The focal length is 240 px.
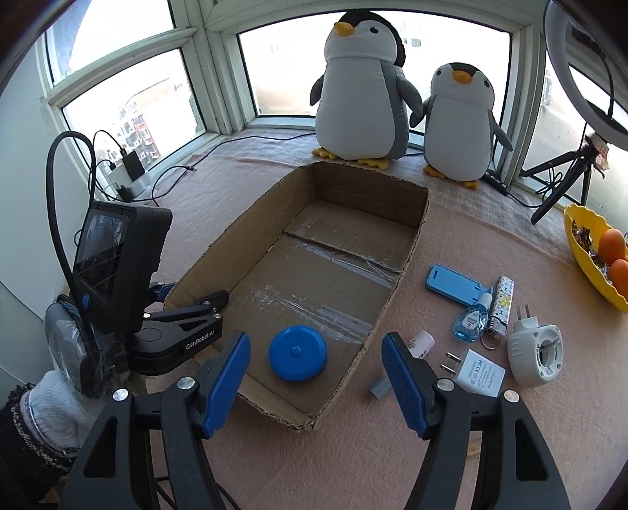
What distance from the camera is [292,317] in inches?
9.12

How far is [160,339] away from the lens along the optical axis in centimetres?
12.7

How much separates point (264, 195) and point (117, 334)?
0.211 m

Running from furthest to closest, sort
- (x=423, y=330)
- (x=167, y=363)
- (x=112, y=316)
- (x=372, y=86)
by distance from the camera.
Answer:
(x=372, y=86)
(x=423, y=330)
(x=167, y=363)
(x=112, y=316)

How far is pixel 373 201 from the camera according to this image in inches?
11.49

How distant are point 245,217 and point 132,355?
0.595 feet

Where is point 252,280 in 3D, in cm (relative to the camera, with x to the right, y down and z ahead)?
(-7.1, 0.9, 26.6)

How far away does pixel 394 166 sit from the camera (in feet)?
1.283

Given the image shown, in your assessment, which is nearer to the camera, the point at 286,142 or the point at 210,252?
the point at 210,252

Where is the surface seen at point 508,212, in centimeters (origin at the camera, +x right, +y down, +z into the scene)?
(31.8, -10.0, 29.7)

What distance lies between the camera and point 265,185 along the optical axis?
1.266 ft

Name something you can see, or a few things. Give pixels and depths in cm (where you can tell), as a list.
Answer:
- cardboard box (408,251)
- blue round case (297,358): 18.9 cm
- blue phone stand (455,283): 23.0 cm
- white round adapter (536,355)
- small sanitizer bottle (473,318): 19.1 cm
- white charger (477,372): 15.8 cm

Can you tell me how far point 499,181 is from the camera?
33.1 centimetres

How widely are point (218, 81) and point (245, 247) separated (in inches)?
22.66

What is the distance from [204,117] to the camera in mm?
553

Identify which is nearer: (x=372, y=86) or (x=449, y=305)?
(x=449, y=305)

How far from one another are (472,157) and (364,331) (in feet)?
1.073

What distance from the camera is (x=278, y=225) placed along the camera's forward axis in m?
0.296
